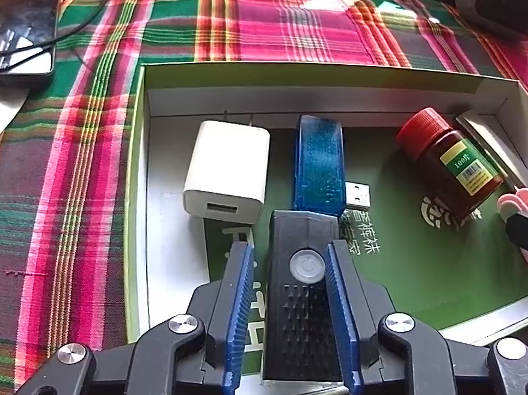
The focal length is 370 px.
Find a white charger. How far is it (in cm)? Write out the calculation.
Location: (226, 170)
Edge pixels: (219, 221), (237, 123)
Apparent span = √((237 − 219)² + (221 − 123)²) = 100 px
Real span ≈ 4.4 cm
Distance from the camera = focal length × real span / apparent span = 370 × 4.4 / 100 = 16.3 cm
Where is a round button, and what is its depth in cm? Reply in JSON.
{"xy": [308, 266], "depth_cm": 12.8}
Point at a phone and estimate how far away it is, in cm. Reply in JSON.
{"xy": [5, 30], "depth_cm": 18.6}
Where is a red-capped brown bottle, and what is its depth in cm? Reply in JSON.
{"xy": [452, 157], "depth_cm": 16.9}
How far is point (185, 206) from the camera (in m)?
0.149
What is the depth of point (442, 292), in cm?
15.3
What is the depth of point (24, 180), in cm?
15.0
